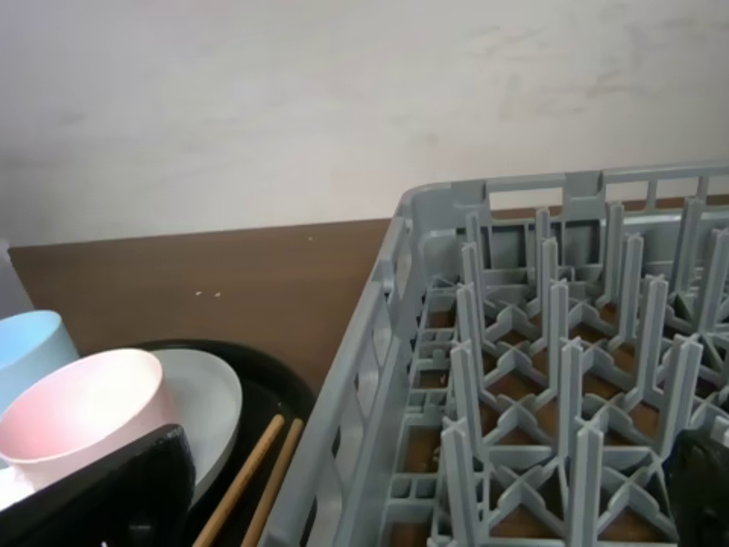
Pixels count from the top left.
Query: Is the rack near (x=626, y=304) positioned less than 20 centimetres from the arm's fingertips?
Result: No.
